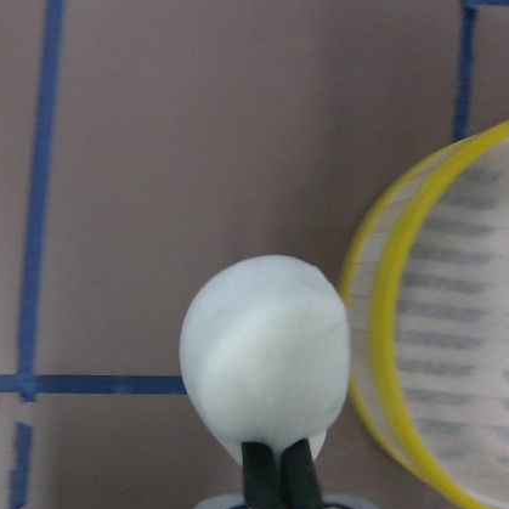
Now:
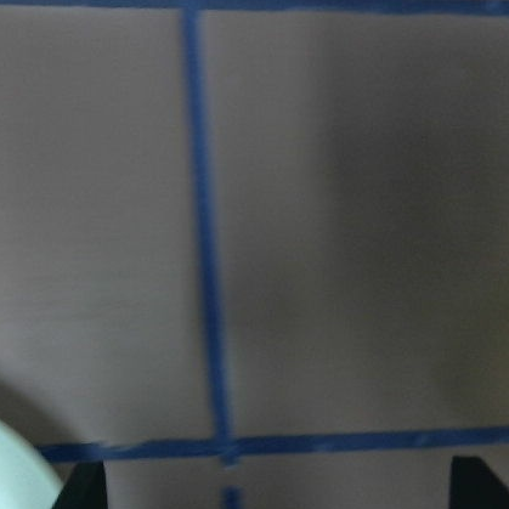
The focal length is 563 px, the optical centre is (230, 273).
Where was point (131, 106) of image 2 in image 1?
out of view
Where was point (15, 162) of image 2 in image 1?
out of view
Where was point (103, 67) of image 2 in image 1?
out of view
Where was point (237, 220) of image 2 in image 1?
out of view
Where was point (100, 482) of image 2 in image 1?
on the gripper
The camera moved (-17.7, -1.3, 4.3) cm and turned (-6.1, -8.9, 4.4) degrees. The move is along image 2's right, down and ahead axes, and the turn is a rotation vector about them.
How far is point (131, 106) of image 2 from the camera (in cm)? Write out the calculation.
Same point in image 1: out of view, so can't triangulate
Depth ≈ 27.9 cm
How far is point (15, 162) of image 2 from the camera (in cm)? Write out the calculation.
Same point in image 1: out of view, so can't triangulate
Depth ≈ 28.2 cm
